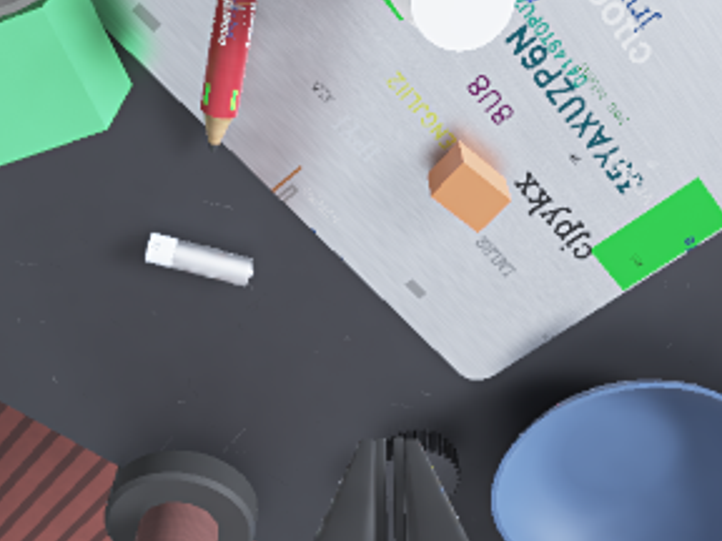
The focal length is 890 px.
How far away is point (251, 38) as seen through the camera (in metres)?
0.39

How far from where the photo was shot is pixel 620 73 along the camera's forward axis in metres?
0.40

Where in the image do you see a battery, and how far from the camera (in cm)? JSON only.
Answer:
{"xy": [199, 259], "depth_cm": 43.3}

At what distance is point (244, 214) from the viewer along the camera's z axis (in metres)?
0.43

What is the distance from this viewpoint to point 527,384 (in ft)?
1.61

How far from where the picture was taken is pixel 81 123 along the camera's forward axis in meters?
0.36

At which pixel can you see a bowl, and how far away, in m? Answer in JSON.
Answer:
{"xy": [633, 479], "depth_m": 0.524}

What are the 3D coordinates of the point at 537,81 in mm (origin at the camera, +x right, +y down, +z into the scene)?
(78, -82, 400)

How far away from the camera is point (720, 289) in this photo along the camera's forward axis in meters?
0.46

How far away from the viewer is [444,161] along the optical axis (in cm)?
41.4

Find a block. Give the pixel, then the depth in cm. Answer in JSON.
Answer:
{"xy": [467, 186], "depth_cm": 40.1}

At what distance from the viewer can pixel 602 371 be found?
0.49 metres

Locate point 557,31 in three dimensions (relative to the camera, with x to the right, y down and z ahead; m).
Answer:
(0.084, -0.100, 0.389)
